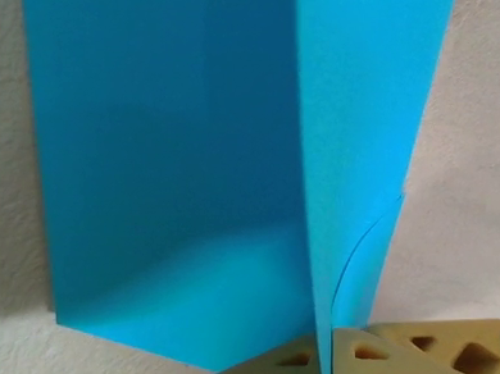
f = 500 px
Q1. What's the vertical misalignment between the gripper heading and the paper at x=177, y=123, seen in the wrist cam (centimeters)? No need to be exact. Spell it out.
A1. Up by four centimetres.

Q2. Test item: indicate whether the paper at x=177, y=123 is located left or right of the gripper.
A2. Left.

